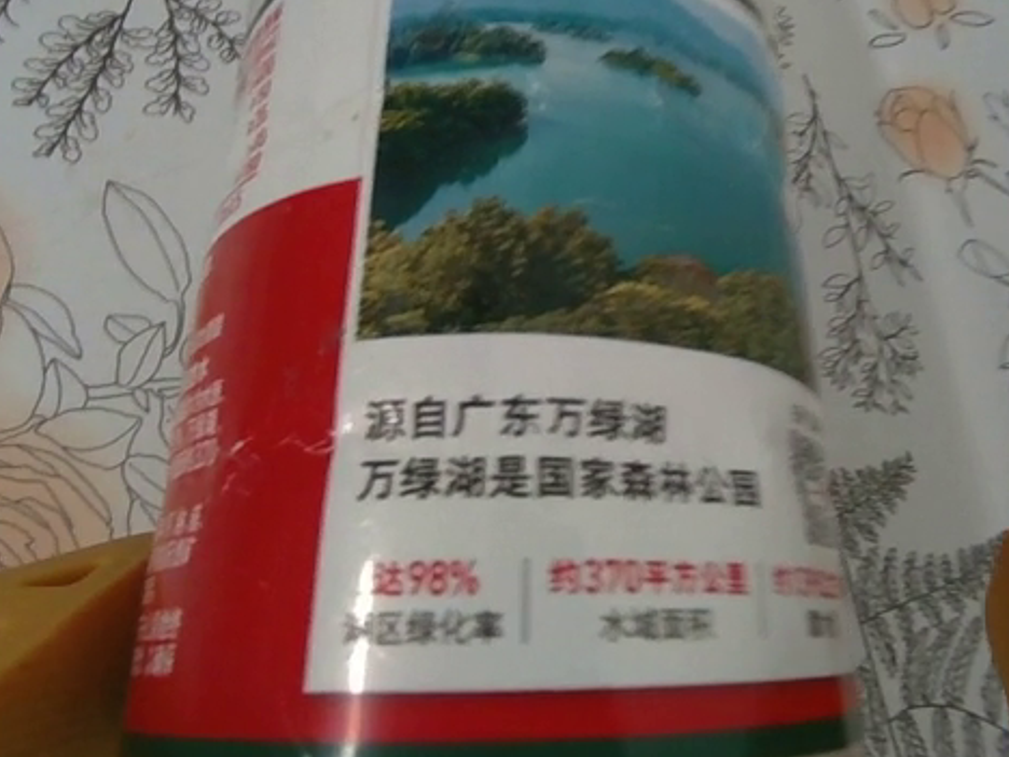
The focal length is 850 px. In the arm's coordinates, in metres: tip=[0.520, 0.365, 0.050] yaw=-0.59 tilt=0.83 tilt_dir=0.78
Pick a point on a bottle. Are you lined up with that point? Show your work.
Bottle: pixel (494, 527)
Going straight down, the gripper lands at: (596, 575)
Offset right in the image ≈ -0.016 m
Offset up in the image ≈ 0.002 m
Image right, in the arm's axes = (cos(yaw), sin(yaw)) = (cos(-0.59), sin(-0.59)) = (0.831, -0.556)
Image up, in the arm's axes = (-sin(yaw), cos(yaw)) = (0.556, 0.831)
Move = offset right × image right + offset up × image up = -0.016 × (0.831, -0.556) + 0.002 × (0.556, 0.831) = (-0.012, 0.011) m
Target = tip + move = (0.520, 0.365) + (-0.012, 0.011) = (0.508, 0.376) m
Length of the move = √((-0.012)² + 0.011²) = 0.016 m
Lined up (within 0.02 m)? 0.016 < 0.02, so yes
